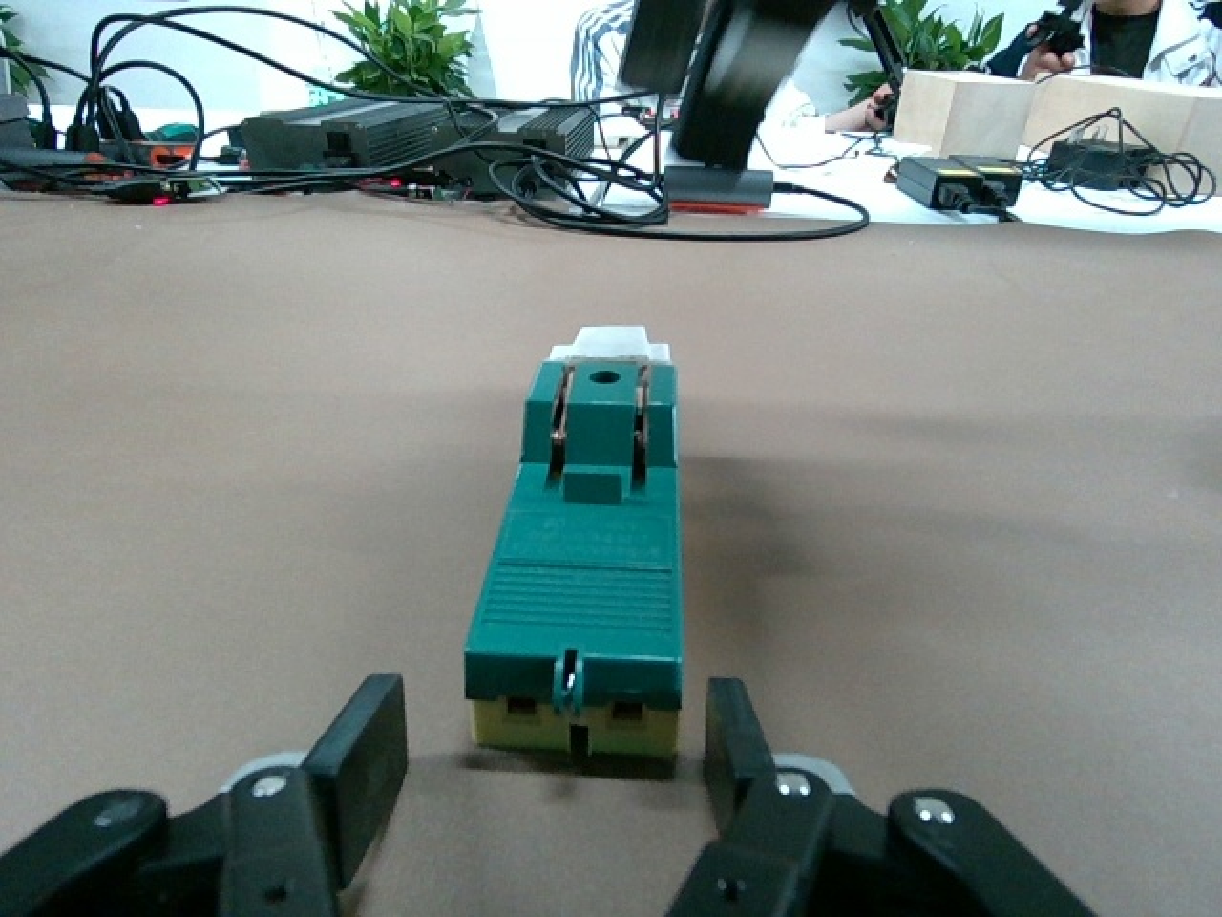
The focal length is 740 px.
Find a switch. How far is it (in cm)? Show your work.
Location: (583, 575)
Edge pixels: (495, 543), (680, 543)
Size in the image = 680 - 495 = 185 px
Real size: about 4.3 cm
Distance from the camera = focal length * real size / size in the image = 740 * 4.3 / 185 = 17.2 cm
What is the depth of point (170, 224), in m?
0.54
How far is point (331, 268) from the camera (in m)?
0.45
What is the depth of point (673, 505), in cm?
18.4
